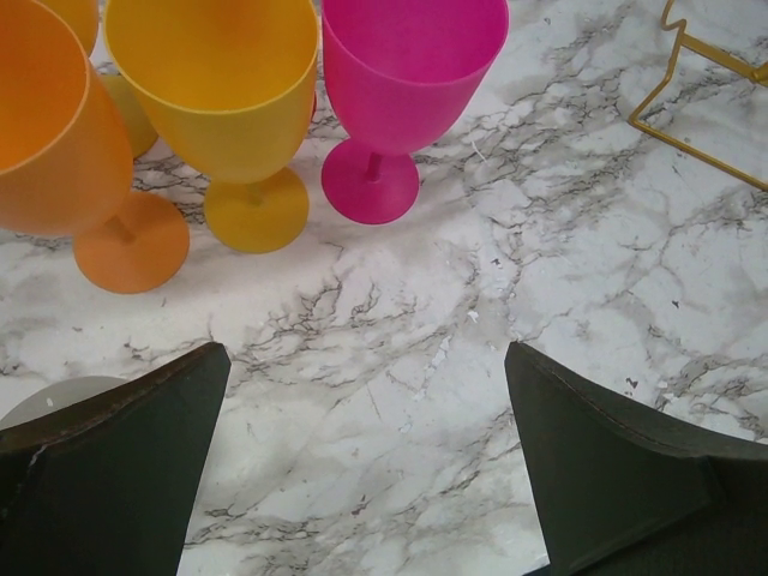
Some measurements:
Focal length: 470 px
How far must I translate sideways so my jaws align with the marble?
[A] 14.9 cm to the right
[B] 14.9 cm to the left
[A]
Quick check: fingertips to the marble, along the approach axis, how far?
[A] 19.8 cm
[B] 93.8 cm
[C] 43.1 cm
[D] 203.9 cm
[A]
